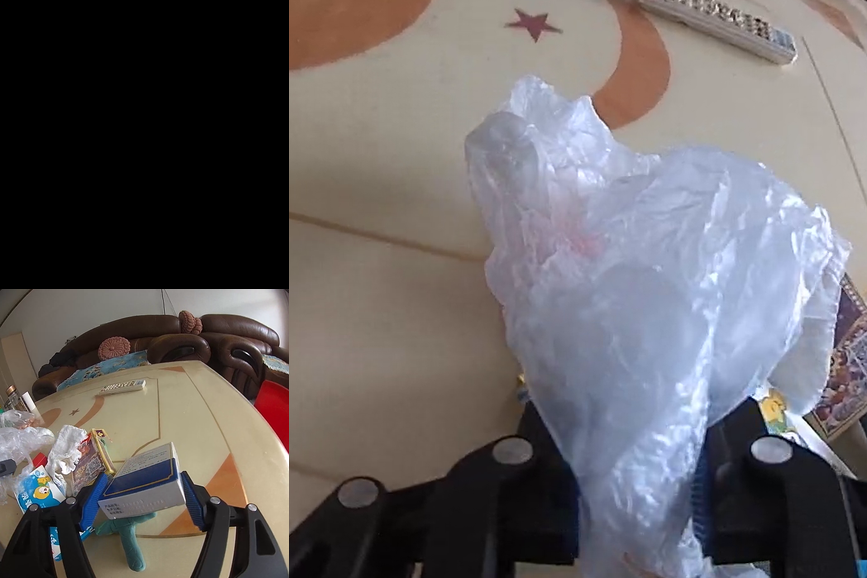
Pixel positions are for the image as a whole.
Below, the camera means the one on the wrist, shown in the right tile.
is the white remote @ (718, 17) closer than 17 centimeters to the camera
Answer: No.
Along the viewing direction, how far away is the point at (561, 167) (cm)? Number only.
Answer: 11.6
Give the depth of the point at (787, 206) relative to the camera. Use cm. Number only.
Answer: 9.3
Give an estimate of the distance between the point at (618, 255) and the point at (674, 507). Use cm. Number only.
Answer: 4.4
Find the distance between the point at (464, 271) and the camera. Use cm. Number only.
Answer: 20.9
